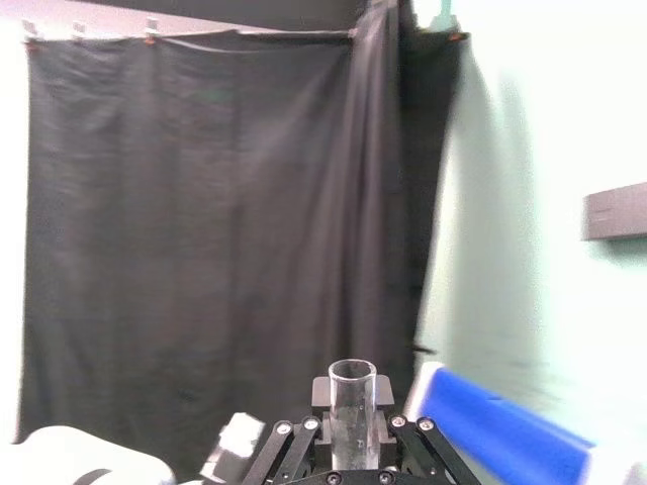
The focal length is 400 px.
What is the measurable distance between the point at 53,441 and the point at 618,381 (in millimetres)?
844

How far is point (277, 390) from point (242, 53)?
108.0 cm

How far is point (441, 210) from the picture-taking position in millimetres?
1340

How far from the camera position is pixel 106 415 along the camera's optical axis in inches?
47.56

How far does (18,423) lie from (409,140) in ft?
4.865

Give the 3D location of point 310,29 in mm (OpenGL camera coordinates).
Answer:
(-55, 721, -1299)

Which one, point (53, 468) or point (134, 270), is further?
point (134, 270)

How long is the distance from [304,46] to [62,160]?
0.853 meters

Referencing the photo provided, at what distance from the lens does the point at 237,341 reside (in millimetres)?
1237

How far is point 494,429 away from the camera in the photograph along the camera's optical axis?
0.407 meters

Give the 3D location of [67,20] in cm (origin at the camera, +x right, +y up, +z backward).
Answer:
(-83.8, 73.6, -127.1)

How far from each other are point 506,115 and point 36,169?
1.402m

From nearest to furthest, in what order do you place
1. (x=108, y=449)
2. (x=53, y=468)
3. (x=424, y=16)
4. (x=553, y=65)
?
(x=53, y=468)
(x=108, y=449)
(x=553, y=65)
(x=424, y=16)

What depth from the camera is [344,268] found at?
1082mm

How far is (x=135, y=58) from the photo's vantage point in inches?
49.77

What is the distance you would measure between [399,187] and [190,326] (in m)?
0.760

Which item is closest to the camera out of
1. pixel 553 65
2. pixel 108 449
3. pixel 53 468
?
pixel 53 468

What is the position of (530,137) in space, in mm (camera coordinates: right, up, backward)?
(491, 269, -957)

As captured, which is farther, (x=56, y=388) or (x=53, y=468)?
(x=56, y=388)

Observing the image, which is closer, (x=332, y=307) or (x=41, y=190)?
(x=332, y=307)

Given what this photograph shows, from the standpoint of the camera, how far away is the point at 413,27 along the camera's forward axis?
3.807 ft

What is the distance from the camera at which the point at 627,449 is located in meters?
0.661

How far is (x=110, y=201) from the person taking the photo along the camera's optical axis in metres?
1.244
